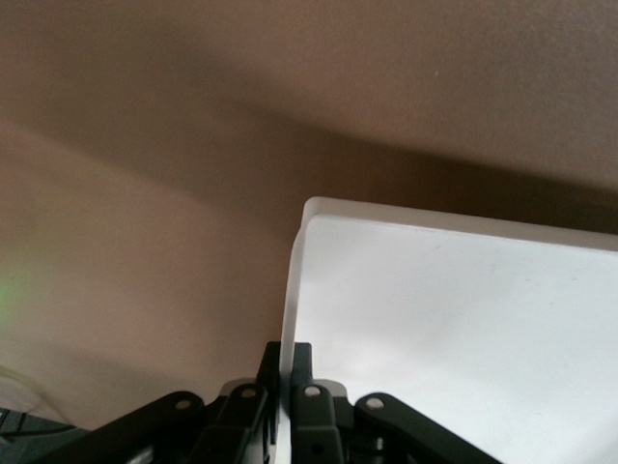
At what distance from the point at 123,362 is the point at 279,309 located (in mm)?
221

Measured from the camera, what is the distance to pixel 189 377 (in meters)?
0.395

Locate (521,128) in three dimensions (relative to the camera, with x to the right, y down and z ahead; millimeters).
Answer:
(87, -45, 154)

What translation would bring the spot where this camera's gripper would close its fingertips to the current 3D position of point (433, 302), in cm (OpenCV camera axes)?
(7.4, -2.7, 3.3)

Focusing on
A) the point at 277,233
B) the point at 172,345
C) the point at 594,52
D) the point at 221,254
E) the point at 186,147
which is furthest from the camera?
the point at 172,345

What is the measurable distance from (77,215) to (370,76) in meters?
0.192

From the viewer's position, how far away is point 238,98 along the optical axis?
15.9 cm

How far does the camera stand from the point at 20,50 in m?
0.156

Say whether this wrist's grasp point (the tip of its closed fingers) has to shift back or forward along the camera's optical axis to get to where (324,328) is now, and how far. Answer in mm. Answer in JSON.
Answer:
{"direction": "forward", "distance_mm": 57}

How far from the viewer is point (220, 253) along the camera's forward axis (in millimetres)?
237

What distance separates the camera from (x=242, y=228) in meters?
0.218

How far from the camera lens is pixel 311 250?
0.176 meters

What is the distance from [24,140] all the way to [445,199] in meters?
0.216

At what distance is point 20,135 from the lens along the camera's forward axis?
0.617ft

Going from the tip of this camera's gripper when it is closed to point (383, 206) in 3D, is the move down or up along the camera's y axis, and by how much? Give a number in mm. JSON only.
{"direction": "up", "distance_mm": 74}

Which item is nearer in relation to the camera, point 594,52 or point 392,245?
point 594,52

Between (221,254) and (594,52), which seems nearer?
(594,52)

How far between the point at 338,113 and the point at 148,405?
129 mm

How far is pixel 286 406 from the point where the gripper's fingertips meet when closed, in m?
0.025

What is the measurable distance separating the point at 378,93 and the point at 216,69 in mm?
66

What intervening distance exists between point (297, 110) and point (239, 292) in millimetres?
149

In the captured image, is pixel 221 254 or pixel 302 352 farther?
pixel 221 254

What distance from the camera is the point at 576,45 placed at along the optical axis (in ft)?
0.426

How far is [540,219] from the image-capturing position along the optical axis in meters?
0.187

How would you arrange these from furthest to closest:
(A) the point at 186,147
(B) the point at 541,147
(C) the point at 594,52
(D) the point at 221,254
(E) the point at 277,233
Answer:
(D) the point at 221,254 → (E) the point at 277,233 → (A) the point at 186,147 → (B) the point at 541,147 → (C) the point at 594,52

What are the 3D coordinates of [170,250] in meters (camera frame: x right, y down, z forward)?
(-0.092, 0.010, 0.242)

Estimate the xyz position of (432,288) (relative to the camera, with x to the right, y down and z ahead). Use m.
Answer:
(0.061, 0.027, 0.191)
